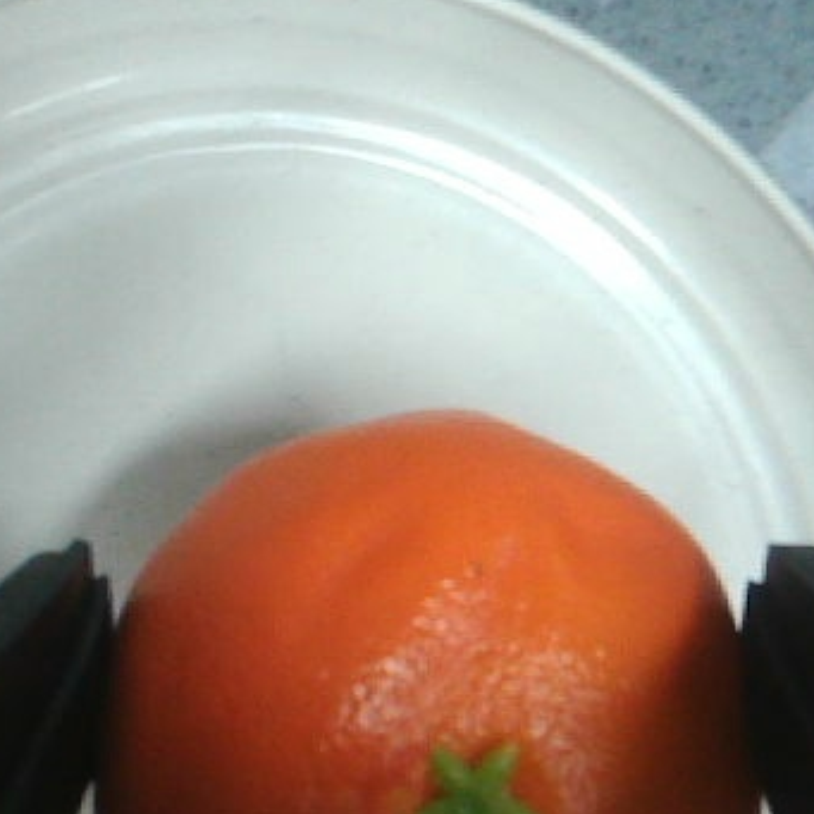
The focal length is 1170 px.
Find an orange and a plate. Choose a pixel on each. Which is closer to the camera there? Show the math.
Orange: at (428, 717), depth ≈ 9.4 cm
Plate: at (120, 218), depth ≈ 17.7 cm
Comparison: 9.4 < 17.7
Answer: orange
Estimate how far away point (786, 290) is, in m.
0.192
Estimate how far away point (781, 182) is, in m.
0.227
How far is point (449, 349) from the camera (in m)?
0.192
